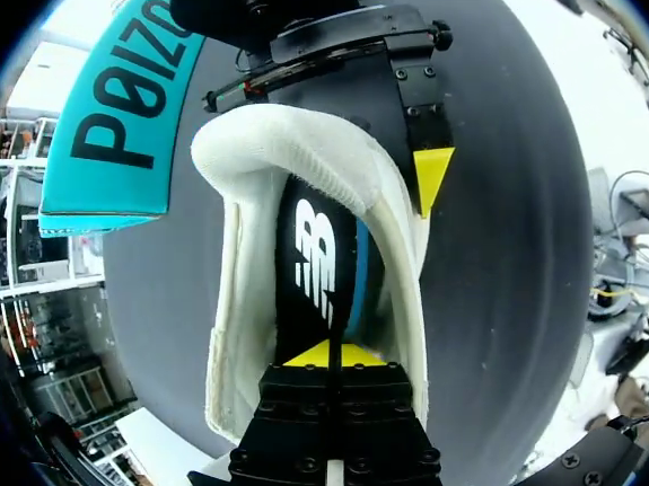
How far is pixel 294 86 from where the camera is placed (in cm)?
17.0

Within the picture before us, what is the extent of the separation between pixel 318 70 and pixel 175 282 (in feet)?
0.80

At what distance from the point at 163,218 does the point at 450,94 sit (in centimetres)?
30.5

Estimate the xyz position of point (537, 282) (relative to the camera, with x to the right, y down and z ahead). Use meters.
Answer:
(0.146, 0.026, 0.113)

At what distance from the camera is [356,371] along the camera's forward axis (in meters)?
0.08

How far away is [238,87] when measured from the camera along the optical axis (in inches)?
4.43

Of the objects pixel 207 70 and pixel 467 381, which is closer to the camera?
pixel 467 381

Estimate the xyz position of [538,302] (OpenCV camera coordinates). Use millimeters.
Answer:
(149, 41, 112)

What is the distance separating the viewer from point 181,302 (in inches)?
8.80

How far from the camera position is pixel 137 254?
26.0 cm

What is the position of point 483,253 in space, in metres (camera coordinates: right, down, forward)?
(0.102, 0.006, 0.128)

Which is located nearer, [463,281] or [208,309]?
[463,281]

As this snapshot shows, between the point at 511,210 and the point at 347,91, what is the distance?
0.477ft

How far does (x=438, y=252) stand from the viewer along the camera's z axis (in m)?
0.14

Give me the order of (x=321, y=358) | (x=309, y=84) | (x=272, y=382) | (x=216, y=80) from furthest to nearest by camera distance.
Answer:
(x=216, y=80)
(x=309, y=84)
(x=321, y=358)
(x=272, y=382)

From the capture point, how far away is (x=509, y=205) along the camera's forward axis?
0.12 m

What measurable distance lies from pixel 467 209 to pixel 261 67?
5.95 inches

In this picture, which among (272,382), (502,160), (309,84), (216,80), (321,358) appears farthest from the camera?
(216,80)

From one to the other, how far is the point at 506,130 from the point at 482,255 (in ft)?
0.30

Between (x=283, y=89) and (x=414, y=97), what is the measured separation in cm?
13.0

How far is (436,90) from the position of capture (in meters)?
0.09

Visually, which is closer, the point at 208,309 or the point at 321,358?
the point at 321,358

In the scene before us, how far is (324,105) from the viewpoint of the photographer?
16.1 centimetres
